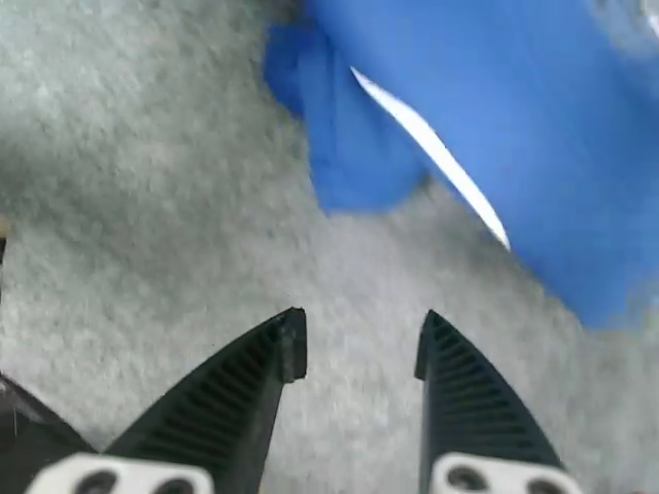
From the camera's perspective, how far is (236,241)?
0.199m

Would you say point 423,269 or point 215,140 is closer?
point 215,140

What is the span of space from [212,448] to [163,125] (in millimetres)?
135

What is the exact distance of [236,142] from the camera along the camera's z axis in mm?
183

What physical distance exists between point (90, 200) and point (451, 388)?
0.537 ft

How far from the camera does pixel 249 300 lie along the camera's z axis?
21.0 cm

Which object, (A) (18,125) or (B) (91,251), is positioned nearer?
(A) (18,125)

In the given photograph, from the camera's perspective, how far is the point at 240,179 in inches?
7.43

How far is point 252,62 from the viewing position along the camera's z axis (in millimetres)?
172

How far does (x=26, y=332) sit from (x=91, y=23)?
0.455 feet

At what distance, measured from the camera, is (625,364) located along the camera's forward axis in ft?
0.736

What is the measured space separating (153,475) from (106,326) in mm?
162

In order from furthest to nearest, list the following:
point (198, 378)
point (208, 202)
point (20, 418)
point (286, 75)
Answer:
point (20, 418), point (208, 202), point (286, 75), point (198, 378)

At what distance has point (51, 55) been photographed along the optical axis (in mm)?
169

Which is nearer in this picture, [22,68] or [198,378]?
[198,378]

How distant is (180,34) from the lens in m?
0.168

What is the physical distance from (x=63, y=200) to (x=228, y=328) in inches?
3.44

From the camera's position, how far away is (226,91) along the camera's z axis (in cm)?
17.6

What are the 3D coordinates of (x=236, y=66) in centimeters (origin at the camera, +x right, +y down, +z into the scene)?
(-3.8, -6.7, 17.2)

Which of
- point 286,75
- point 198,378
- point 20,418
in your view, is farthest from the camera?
point 20,418

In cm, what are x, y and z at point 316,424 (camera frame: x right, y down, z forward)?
(-1.2, 9.1, 24.0)

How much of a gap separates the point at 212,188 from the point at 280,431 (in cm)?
13.2

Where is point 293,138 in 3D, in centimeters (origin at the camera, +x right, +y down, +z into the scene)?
(-1.8, -4.3, 18.3)
